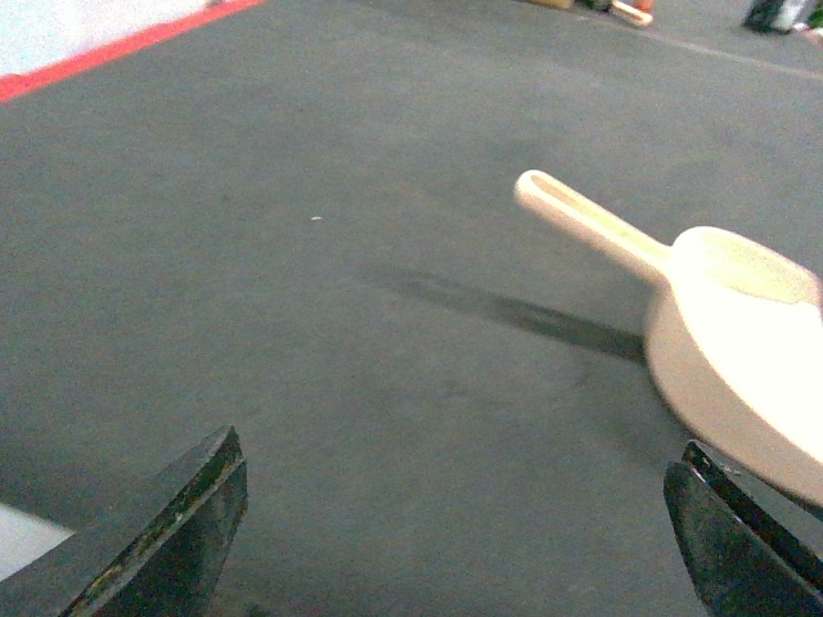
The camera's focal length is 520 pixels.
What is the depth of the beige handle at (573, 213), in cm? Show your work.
Real size ≈ 11.8 cm
Endpoints: (518, 180), (665, 268)
Apparent size = sqrt((665 - 518)^2 + (268 - 180)^2) = 171 px
Depth = focal length * real size / apparent size = 520 * 11.8 / 171 = 35.9 cm
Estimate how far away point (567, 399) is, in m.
0.349
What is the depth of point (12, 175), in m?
0.440
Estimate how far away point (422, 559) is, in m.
0.261
